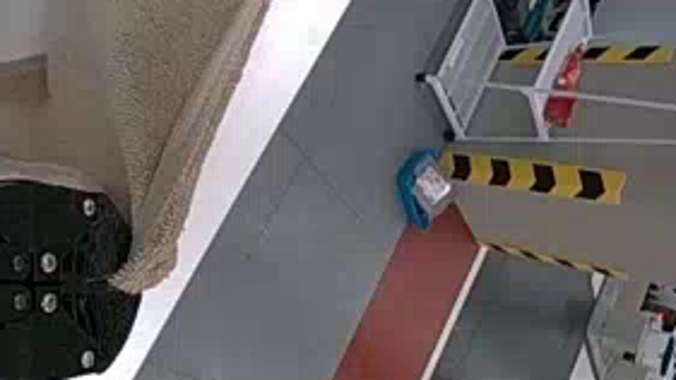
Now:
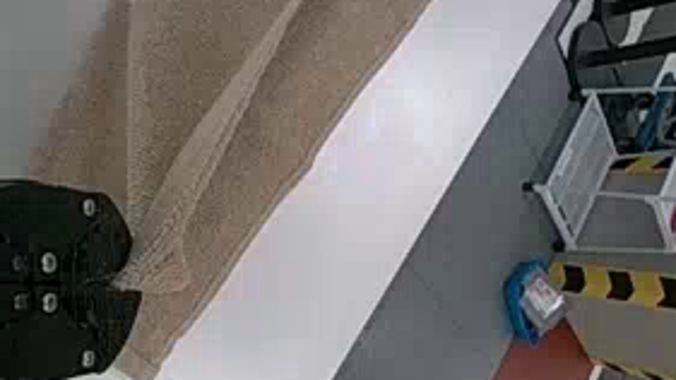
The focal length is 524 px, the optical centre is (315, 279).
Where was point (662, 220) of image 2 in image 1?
[536, 110]
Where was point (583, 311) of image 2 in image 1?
[469, 197]
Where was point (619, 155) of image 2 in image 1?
[507, 45]
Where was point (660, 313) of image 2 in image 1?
[531, 197]
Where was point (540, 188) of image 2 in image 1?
[431, 79]
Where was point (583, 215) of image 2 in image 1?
[472, 105]
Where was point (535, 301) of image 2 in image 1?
[425, 189]
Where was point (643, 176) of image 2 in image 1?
[526, 67]
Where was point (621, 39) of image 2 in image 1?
out of view
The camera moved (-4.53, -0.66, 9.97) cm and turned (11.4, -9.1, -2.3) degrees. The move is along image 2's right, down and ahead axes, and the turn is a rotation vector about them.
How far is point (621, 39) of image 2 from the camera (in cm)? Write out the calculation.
Match in image 1: out of view, so can't triangulate
Depth ~ 237.2 cm
